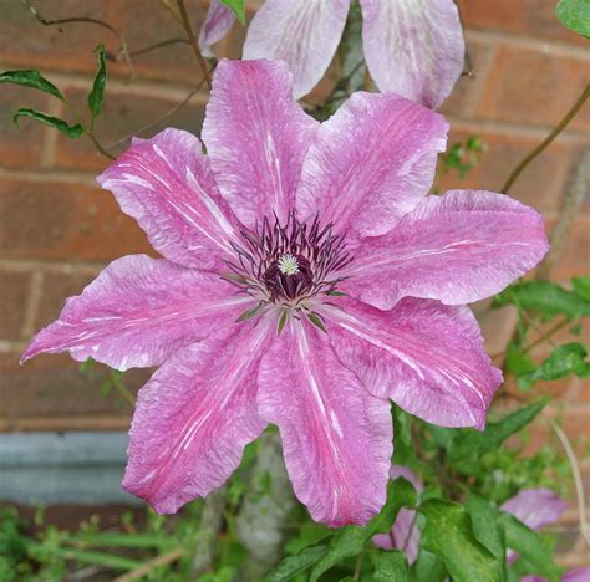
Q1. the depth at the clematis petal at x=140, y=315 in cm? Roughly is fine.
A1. 42 centimetres

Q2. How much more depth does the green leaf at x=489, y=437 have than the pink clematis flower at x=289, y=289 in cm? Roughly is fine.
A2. 11 centimetres

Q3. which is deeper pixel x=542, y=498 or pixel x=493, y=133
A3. pixel x=493, y=133

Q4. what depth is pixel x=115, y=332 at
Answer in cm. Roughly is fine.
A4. 42 centimetres

